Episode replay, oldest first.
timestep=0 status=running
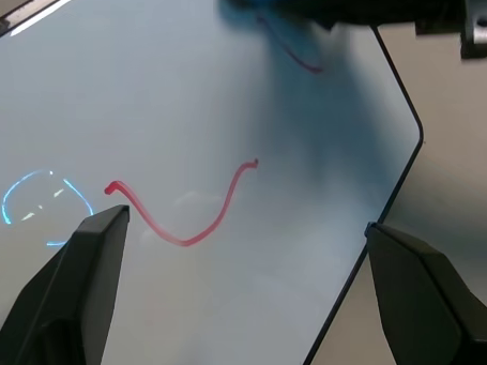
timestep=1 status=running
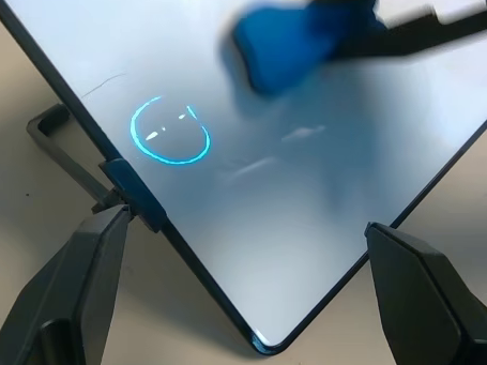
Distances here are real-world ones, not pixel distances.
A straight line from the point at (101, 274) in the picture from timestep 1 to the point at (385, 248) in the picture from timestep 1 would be 73 millimeters long.
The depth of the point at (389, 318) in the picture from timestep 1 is 108 millimeters.
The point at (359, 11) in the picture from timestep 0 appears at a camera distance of 222 millimeters.
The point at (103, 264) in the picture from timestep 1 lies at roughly 92 millimeters from the camera.
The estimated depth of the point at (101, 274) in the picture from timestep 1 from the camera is 91 millimeters.
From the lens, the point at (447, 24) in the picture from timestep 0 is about 220 millimeters away.
